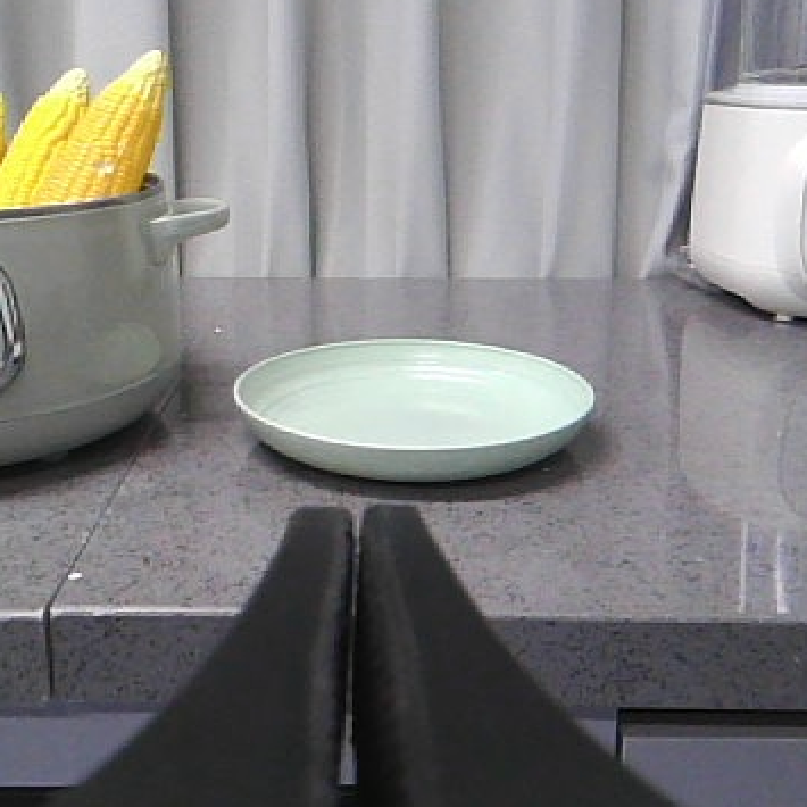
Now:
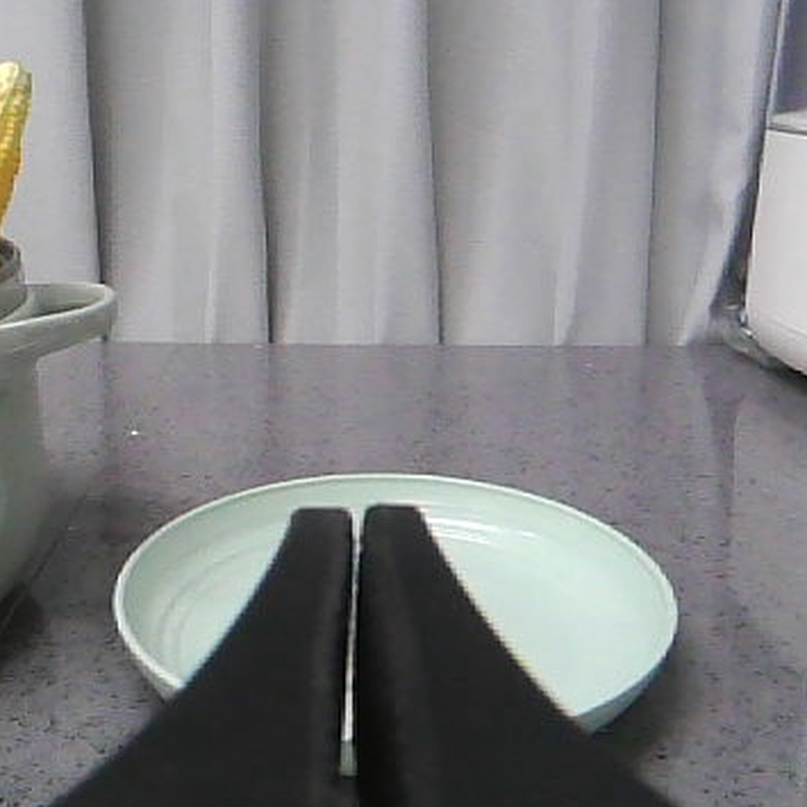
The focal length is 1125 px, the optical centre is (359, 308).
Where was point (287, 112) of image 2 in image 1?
[327, 91]
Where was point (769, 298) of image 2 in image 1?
[703, 234]
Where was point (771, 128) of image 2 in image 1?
[706, 102]
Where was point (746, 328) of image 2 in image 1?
[691, 262]
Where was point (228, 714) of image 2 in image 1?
on the gripper
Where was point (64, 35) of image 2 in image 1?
[153, 31]
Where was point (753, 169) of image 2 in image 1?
[695, 135]
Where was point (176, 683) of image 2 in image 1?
[279, 430]
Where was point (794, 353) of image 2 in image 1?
[721, 275]
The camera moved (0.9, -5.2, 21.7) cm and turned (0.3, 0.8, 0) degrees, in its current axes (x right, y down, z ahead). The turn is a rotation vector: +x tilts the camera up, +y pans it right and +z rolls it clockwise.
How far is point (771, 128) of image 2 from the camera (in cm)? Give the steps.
Match in image 1: (706, 102)
Lens distortion: small
Without the rotation = (706, 102) rotated by (-0.3, -0.8, 0) degrees = (689, 109)
Shift in x = 689 - 771 = -82 px
Pixels from centre = 689 - 359 = 330 px
Depth = (focal length * move right - pixels from centre * move ahead) / shift = (1125 * 0.9 - 330 * 21.7) / (-82) = (1012.5 - 7161) / (-82) = -6148.5 / (-82) = 75.0 cm
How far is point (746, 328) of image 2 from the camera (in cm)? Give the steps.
Match in image 1: (691, 262)
Lens distortion: small
Without the rotation = (691, 262) rotated by (-0.3, -0.8, 0) degrees = (674, 268)
Shift in x = 674 - 746 = -72 px
Pixels from centre = 674 - 359 = 315 px
Depth = (focal length * move right - pixels from centre * move ahead) / shift = (1125 * 0.9 - 315 * 21.7) / (-72) = (1012.5 - 6835.5) / (-72) = -5823 / (-72) = 80.9 cm
